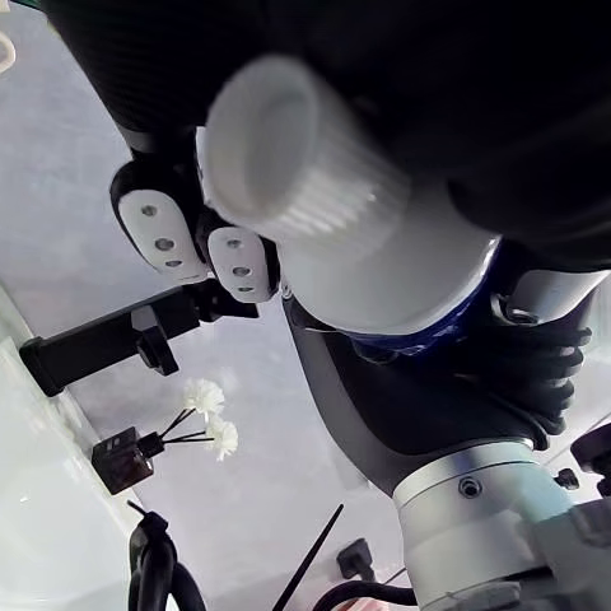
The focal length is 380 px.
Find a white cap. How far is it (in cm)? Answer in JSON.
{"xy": [299, 153], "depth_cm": 5.7}
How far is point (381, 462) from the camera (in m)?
0.13
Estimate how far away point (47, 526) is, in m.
0.29
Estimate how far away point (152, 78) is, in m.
0.06
